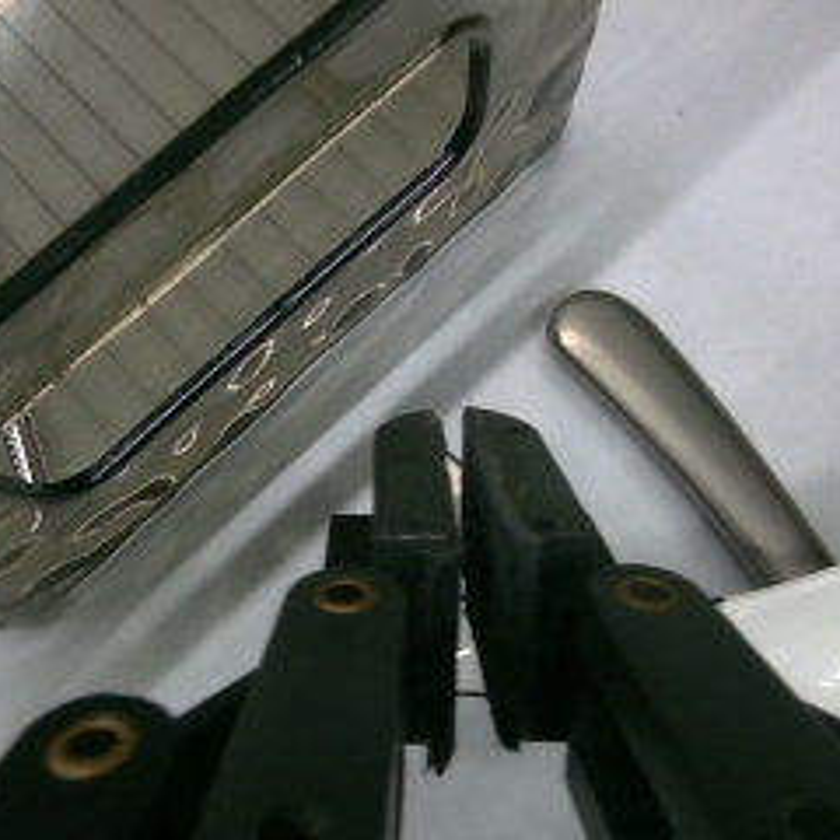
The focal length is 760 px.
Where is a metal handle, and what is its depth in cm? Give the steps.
Position in the image: (614, 341)
Endpoints: (666, 459), (724, 409)
Size in the image = √((724 − 666)² + (459 − 409)²) = 77 px
Real size ≈ 1.4 cm
Depth = focal length × real size / size in the image = 760 × 1.4 / 77 = 13.8 cm
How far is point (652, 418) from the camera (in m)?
0.14
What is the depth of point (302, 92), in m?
0.08
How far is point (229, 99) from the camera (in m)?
0.07
